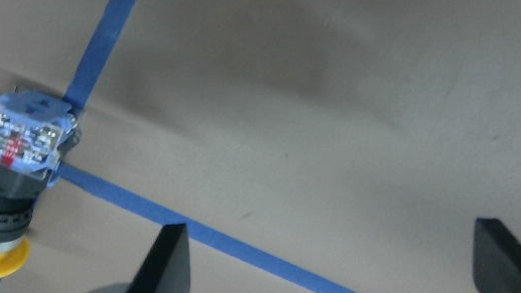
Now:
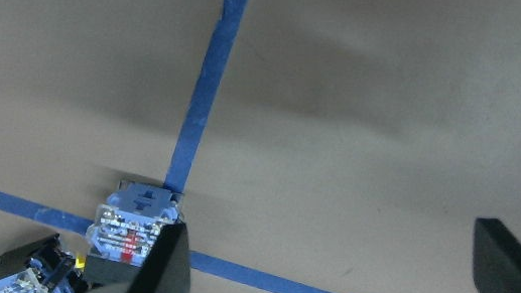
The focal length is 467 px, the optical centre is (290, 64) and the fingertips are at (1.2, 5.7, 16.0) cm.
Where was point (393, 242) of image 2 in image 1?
[296, 190]
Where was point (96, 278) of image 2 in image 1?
out of view
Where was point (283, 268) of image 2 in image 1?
[180, 203]
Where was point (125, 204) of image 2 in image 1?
[14, 106]
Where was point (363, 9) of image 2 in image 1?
out of view
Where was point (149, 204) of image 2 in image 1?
[41, 110]
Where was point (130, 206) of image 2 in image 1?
[19, 108]
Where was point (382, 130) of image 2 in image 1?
[303, 72]
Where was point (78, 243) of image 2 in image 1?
out of view
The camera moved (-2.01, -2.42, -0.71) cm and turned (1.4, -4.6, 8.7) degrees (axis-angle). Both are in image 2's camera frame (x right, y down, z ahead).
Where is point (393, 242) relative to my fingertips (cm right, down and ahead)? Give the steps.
Match in image 1: (296, 190)
Lens distortion: small
Corrected for the turn = (296, 190) rotated by (-1.4, 4.6, -8.7) degrees = (354, 198)
Shift in y = 198 - 242 = -44 px
Pixels from centre = 198 - 64 = 134 px
Depth = (focal length * move down - pixels from centre * move ahead) / shift = (467 * (-2.42) - 134 * (-0.71)) / (-44) = (-1130.14 - (-95.14)) / (-44) = -1035 / (-44) = 23.5 cm
Right of the camera = (x - centre x) * depth / focal length = (393 - 290) * 23.5 / 467 = 5.2 cm
Down from the camera = (y - centre y) * depth / focal length = (242 - 64) * 23.5 / 467 = 9.0 cm
Offset = (right, down, depth) - fingertips = (5.2, 9.0, 23.5) - (1.2, 5.7, 16.0) = (4.0, 3.3, 7.5) cm
Between the fingers? no
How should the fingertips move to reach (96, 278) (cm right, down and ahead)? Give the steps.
Match in image 1: out of view, so can't triangulate
Depth: about 20.2 cm
Right of the camera = (x - centre x) * depth / focal length = (96 - 290) * 20.2 / 467 = -8.4 cm
Down from the camera = (y - centre y) * depth / focal length = (278 - 64) * 20.2 / 467 = 9.3 cm
Offset = (right, down, depth) - fingertips = (-8.4, 9.3, 20.2) - (1.2, 5.7, 16.0) = (-9.6, 3.6, 4.2) cm
Between the fingers? no
